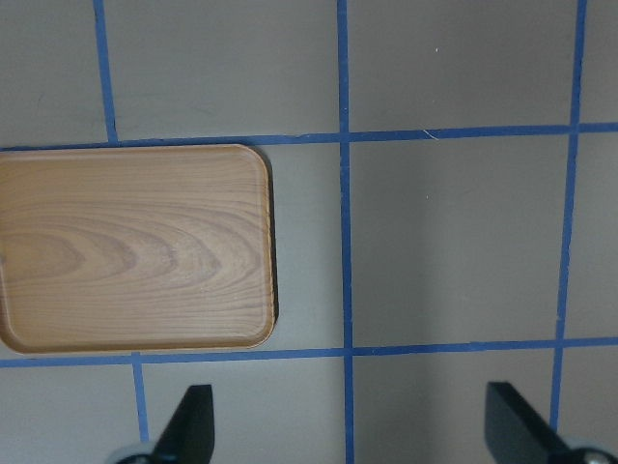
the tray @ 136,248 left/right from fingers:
left by 8.1 in
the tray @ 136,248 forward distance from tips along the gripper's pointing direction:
13.0 in
